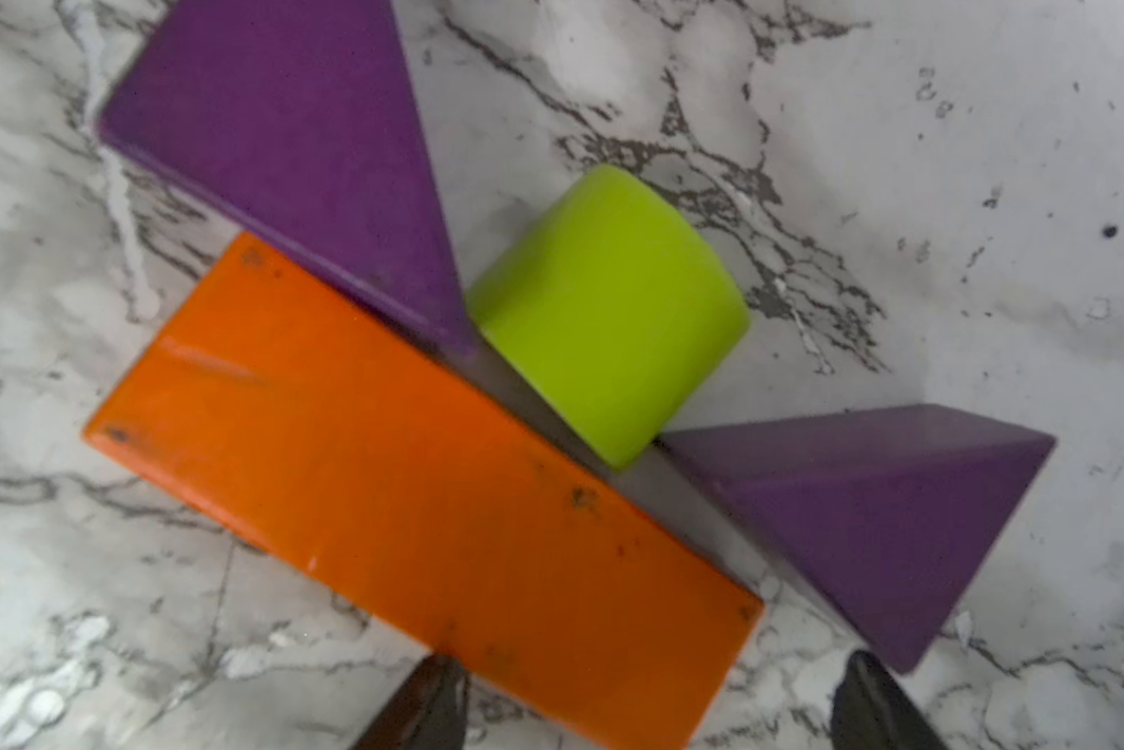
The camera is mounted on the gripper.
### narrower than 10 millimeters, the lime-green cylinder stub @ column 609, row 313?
No.

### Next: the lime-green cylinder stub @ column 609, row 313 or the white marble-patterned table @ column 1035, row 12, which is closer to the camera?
The lime-green cylinder stub.

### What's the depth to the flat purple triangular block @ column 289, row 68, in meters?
0.072 meters.

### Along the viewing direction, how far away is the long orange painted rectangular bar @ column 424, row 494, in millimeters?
90 millimeters.

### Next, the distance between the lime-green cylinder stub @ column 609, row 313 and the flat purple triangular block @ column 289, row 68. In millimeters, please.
46 millimeters.

